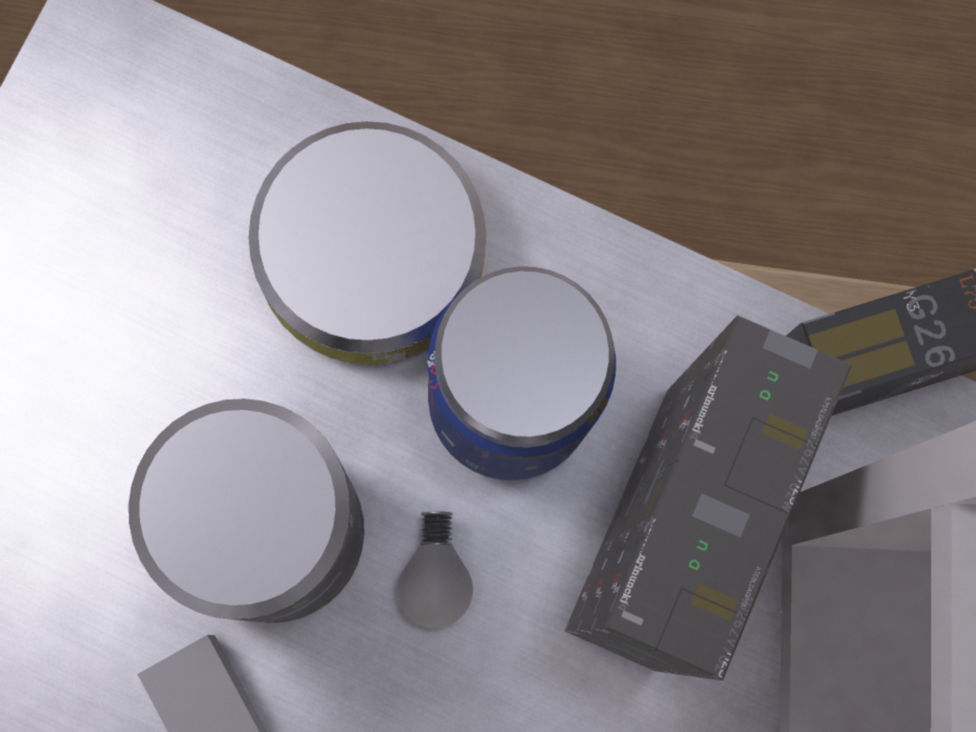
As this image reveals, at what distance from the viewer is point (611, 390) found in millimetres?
562

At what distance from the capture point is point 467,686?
63.3cm

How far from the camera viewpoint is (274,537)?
51.8 centimetres

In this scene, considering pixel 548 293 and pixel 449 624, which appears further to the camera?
pixel 449 624

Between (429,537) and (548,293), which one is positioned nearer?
(548,293)

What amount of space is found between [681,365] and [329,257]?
13.8 centimetres

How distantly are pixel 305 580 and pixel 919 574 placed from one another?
0.773 ft

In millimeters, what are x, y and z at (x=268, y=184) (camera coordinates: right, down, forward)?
(-79, -65, 625)

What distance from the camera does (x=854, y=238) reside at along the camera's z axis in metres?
1.42

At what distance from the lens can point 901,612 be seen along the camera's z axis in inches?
24.57

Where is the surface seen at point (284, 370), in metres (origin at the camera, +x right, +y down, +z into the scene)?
(-0.075, 0.002, 0.649)

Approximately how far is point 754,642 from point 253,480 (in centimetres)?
21.5

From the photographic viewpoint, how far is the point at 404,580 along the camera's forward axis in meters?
0.62

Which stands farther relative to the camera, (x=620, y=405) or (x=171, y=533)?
(x=620, y=405)

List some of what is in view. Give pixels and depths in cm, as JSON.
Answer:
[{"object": "jar", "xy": [518, 372], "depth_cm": 54.2}, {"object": "can", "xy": [365, 240], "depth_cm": 62.1}]

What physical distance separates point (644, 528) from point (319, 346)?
175mm

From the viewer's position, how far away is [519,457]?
0.56 metres

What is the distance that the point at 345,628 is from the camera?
2.083 feet
